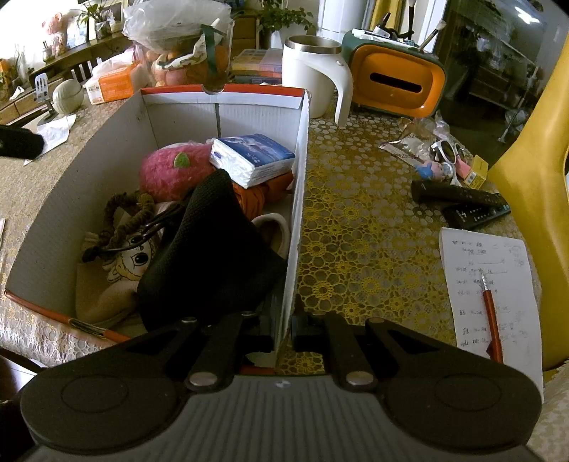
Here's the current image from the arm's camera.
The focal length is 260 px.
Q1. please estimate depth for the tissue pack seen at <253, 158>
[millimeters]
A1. about 218 mm

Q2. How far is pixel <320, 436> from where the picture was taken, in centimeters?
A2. about 3.7 cm

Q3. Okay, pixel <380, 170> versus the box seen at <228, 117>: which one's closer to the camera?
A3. the box seen at <228, 117>

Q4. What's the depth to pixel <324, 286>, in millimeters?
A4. about 249 mm

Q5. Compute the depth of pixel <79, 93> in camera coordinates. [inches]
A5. about 16.7 in

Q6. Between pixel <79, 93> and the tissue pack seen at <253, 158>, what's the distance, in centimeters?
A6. about 57.5 cm

